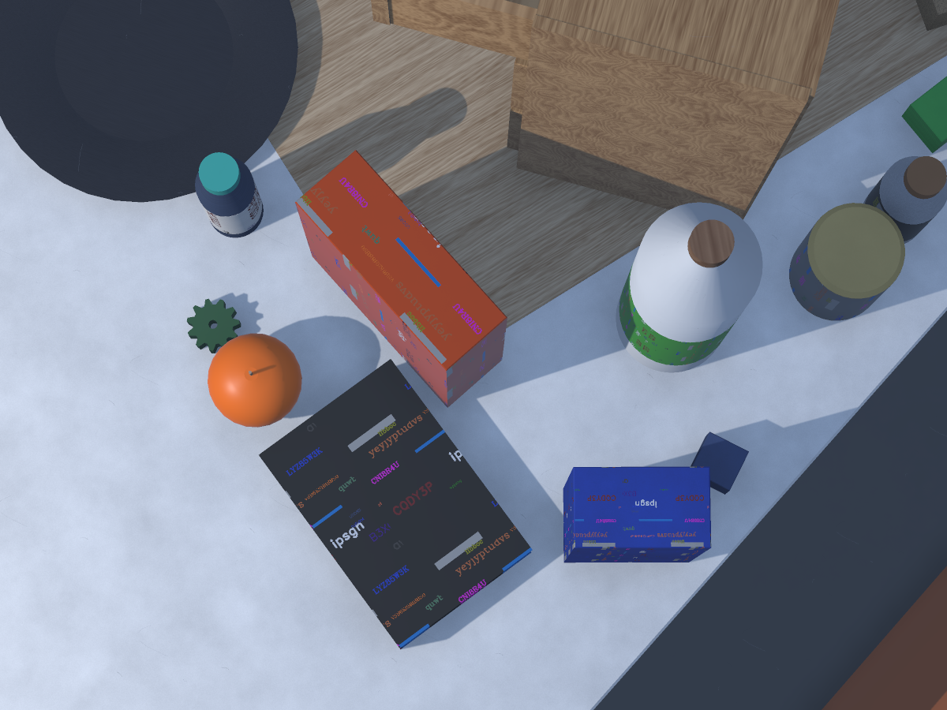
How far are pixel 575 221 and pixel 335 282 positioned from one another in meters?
0.199

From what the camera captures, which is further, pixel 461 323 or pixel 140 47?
pixel 140 47

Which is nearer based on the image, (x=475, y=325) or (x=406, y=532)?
(x=475, y=325)

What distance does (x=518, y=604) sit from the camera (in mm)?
1855

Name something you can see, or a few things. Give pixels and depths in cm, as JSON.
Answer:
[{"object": "cube", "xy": [720, 461], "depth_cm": 183.9}, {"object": "box", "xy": [402, 278], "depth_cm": 168.3}]

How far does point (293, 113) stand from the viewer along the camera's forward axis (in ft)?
6.272

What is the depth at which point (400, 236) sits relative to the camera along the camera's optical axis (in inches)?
66.44

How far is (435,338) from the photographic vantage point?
5.501 ft

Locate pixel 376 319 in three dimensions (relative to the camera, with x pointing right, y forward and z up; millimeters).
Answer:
(-75, 1824, 28)

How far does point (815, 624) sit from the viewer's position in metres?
2.782

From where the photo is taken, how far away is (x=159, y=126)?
190.5 cm

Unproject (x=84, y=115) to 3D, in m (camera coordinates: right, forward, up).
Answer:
(-0.313, 1.906, 0.193)

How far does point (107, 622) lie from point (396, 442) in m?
0.267

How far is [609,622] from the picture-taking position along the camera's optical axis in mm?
1854

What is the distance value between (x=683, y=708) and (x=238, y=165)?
120.0cm

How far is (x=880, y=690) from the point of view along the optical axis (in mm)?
2481

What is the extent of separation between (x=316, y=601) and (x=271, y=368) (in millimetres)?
190

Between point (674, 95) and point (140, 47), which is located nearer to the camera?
point (674, 95)
